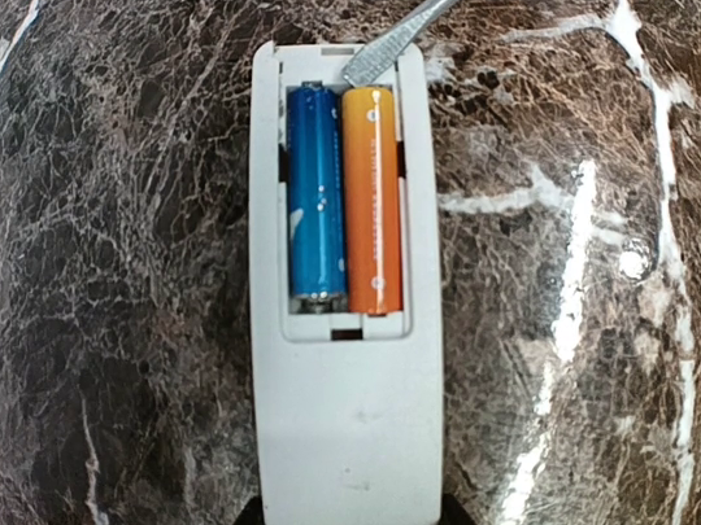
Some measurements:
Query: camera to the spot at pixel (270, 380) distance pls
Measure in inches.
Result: 3.1
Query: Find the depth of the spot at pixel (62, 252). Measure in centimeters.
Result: 11.3
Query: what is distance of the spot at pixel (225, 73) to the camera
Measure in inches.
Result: 4.5
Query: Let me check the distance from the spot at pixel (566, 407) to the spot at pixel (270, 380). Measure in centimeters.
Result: 7.2
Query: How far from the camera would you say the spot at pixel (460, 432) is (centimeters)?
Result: 9.8
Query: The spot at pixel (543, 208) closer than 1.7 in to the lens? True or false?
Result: False.
